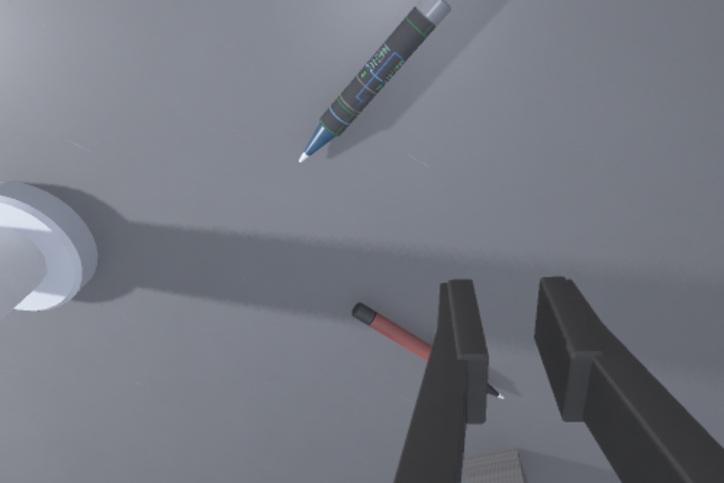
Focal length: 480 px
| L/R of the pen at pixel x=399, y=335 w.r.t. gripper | Left. |
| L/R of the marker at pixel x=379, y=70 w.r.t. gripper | Left. |
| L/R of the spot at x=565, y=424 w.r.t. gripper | Right. |
